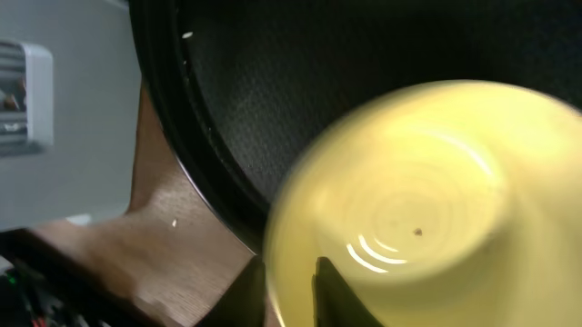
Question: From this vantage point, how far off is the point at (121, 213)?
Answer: 24.8 centimeters

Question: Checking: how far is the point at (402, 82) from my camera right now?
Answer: 14.8 centimeters

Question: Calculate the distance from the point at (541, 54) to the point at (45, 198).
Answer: 28.1 centimeters

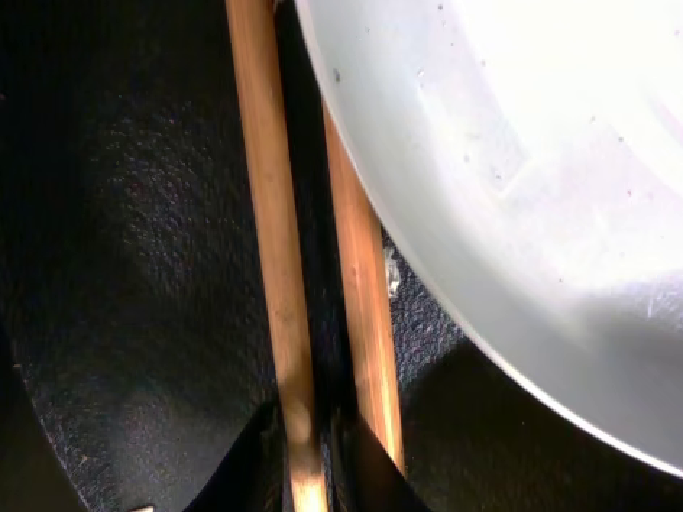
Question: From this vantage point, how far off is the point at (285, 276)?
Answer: 8.2 centimeters

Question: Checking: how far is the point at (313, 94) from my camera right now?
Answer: 7.6 centimeters

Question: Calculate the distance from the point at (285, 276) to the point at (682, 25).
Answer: 7.2 centimeters

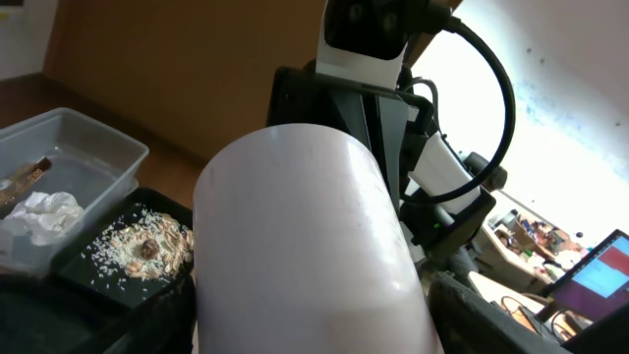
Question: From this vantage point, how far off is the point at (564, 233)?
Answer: 285.5 centimeters

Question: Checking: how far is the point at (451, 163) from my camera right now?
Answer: 37.8 centimeters

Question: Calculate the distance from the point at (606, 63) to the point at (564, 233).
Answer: 147.0 centimeters

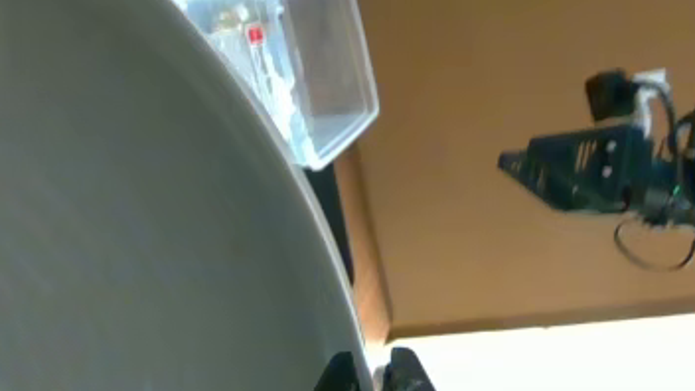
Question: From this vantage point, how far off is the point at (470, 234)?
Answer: 109.8 centimeters

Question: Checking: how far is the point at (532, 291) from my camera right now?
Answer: 109.4 centimeters

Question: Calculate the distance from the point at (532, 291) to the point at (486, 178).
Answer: 21.0 centimeters

